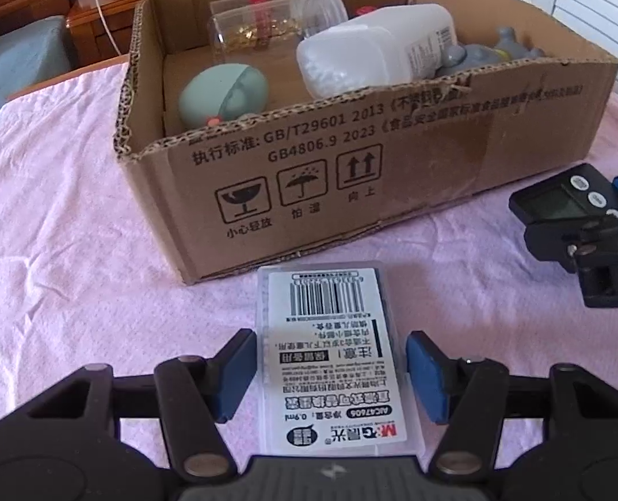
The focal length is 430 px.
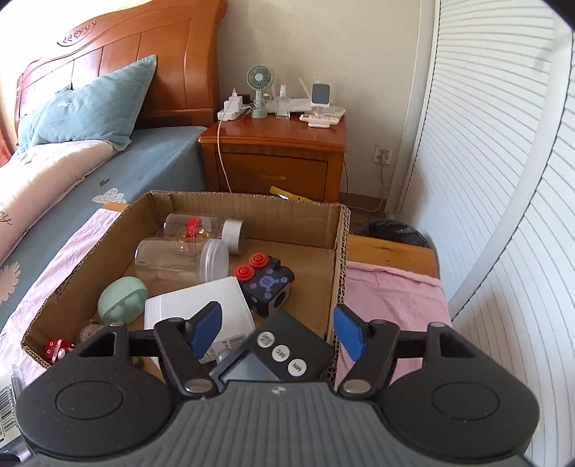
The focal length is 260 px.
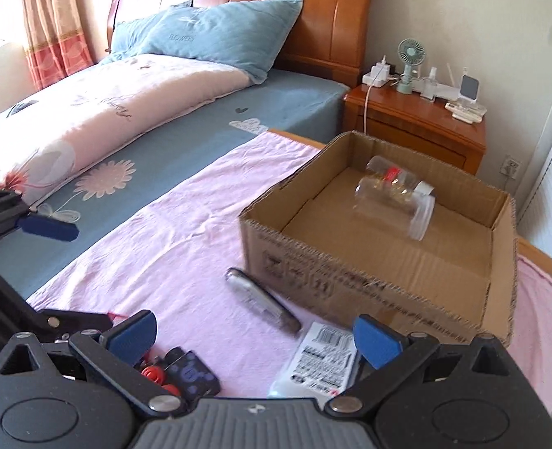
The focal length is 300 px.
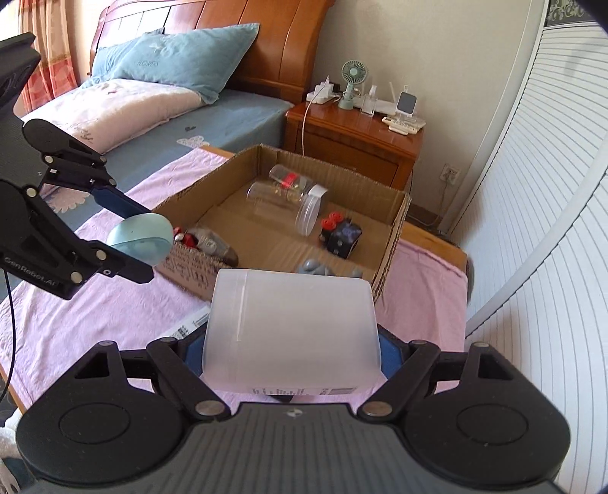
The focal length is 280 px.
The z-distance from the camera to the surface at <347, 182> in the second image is 49 inches.
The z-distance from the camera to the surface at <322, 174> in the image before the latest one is 15 inches.
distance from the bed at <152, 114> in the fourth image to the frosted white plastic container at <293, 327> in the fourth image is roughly 36 inches
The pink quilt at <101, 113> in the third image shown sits 24 inches from the camera.
